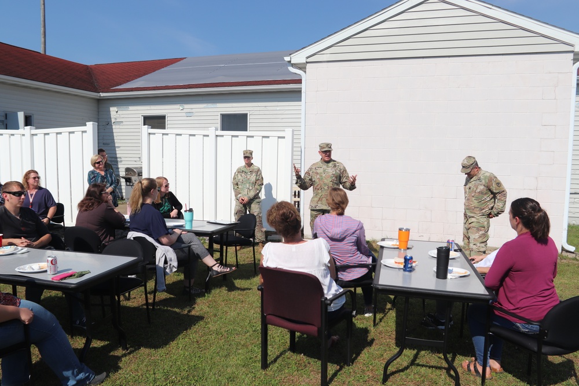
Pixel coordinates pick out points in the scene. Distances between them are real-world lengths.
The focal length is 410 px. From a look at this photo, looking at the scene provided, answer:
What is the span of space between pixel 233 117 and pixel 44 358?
9276mm

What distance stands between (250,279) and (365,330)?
2.00 metres

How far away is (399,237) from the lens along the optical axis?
12.7ft

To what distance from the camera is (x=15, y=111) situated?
1079cm

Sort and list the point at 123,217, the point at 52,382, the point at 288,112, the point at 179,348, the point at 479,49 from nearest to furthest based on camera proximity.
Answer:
the point at 52,382, the point at 179,348, the point at 123,217, the point at 479,49, the point at 288,112

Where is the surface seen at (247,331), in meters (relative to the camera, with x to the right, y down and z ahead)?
(-0.39, 1.30, 3.84)

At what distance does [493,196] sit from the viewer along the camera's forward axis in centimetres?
552

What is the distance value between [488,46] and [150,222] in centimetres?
618

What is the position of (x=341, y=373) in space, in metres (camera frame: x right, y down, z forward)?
(0.40, 1.37, 3.13)

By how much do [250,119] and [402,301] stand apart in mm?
7543

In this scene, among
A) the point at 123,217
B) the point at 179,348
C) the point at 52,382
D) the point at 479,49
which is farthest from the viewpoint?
the point at 479,49

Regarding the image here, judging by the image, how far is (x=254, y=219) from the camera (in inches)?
235

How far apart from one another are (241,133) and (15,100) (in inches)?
282

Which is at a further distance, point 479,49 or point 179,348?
point 479,49

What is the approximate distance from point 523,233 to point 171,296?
3686mm

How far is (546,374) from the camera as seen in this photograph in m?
3.12

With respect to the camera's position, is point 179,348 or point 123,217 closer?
point 179,348

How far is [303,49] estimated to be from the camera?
25.6ft

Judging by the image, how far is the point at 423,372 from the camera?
10.4 ft

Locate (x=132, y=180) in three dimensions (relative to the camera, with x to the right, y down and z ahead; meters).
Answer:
(-4.58, -0.37, 11.99)

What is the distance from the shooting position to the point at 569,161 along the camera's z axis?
674 centimetres

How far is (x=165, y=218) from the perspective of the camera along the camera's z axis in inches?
237

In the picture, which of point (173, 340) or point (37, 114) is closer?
point (173, 340)
